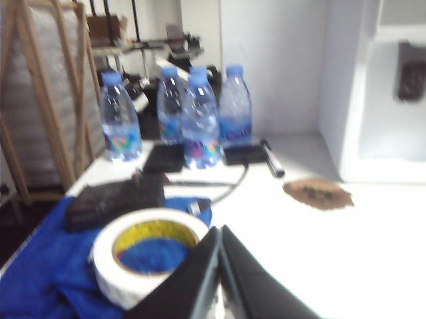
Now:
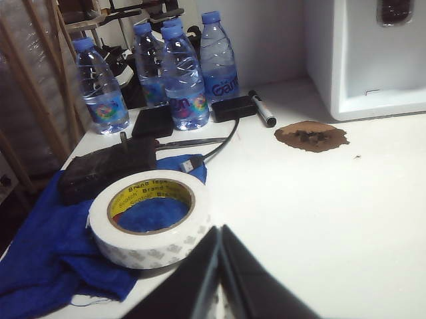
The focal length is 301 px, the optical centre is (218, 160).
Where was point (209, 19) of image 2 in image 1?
[232, 70]
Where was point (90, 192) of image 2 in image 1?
[96, 222]
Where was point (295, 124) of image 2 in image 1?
[303, 179]
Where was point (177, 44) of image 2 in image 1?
[201, 91]
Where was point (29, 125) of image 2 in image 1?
[39, 139]
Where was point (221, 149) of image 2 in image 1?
[228, 195]
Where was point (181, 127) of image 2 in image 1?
[191, 166]
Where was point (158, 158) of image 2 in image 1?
[166, 197]
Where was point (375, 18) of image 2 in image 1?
[391, 93]
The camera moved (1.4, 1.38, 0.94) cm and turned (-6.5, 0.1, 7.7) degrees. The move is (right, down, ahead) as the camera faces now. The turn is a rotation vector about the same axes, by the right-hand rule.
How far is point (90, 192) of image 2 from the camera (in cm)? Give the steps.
Same point in image 1: (96, 222)
Lens distortion: small
Without the rotation = (96, 222) rotated by (6.5, -0.1, -7.7) degrees = (105, 203)
Shift in x = 105 − 90 = 15 px
Pixels from centre = 105 − 218 = -113 px
Depth = (focal length × move right − pixels from centre × move ahead) / shift = (301 × 1.4 − (-113) × 0.94) / 15 = (421.4 − (-106.22)) / 15 = 527.62 / 15 = 35.2 cm
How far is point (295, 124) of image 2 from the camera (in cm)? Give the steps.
Same point in image 1: (303, 179)
Lens distortion: small
Without the rotation = (303, 179) rotated by (6.5, -0.1, -7.7) degrees = (302, 133)
Shift in y = 133 − 124 = 9 px, too small to triangulate
Estimated depth ≈ 47.3 cm
